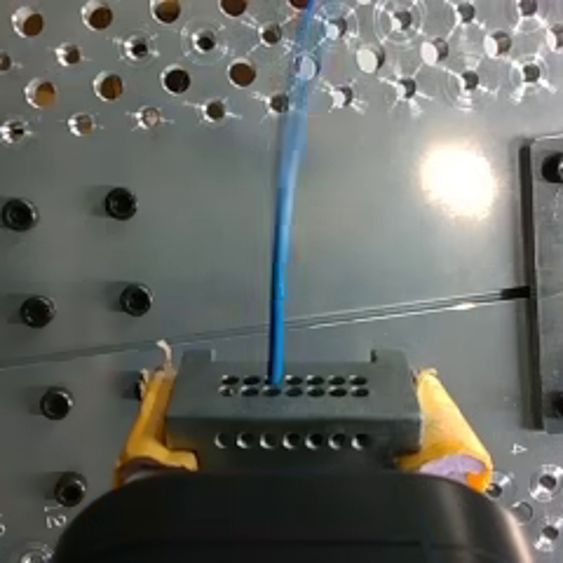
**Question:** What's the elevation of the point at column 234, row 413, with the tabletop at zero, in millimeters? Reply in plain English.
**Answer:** Its height is 118 millimeters.

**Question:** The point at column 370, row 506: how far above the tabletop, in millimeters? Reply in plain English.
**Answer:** Its height is 153 millimeters.

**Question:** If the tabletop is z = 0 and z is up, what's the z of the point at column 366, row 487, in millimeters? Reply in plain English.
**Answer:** Its height is 150 millimeters.

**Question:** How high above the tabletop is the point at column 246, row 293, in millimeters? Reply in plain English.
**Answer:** Its height is 0 millimeters.

